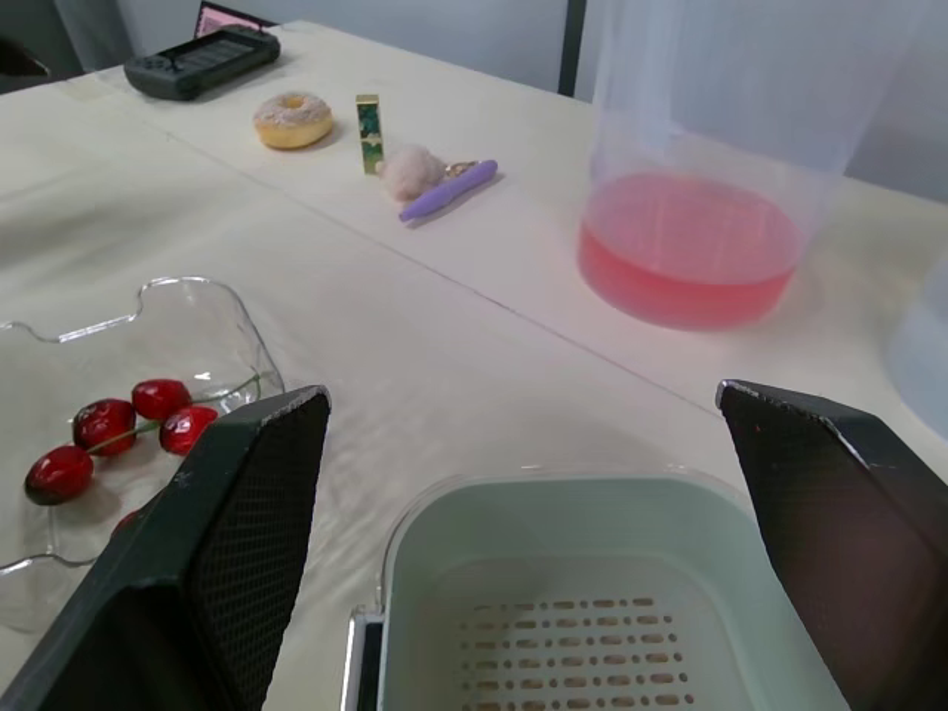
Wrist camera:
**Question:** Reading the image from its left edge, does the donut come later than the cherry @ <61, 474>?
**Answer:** Yes

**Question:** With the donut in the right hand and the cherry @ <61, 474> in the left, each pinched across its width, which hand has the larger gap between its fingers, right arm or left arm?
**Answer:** Right arm

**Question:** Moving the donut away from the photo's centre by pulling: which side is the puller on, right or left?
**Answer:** Left

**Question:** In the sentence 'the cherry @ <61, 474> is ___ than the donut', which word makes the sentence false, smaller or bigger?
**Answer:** Bigger

